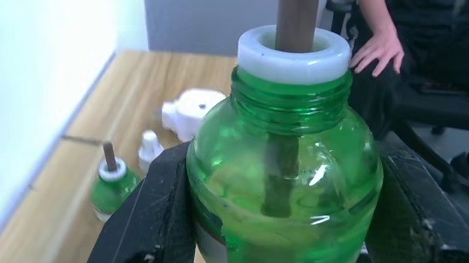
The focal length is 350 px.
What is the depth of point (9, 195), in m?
0.304
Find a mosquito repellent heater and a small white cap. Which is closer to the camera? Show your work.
Mosquito repellent heater: at (190, 109), depth ≈ 37.1 cm
Small white cap: at (149, 147), depth ≈ 33.1 cm
Compare the depths: 33.1 < 37.1
Closer: small white cap
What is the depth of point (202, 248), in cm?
7.6
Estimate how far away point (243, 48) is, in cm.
6.6
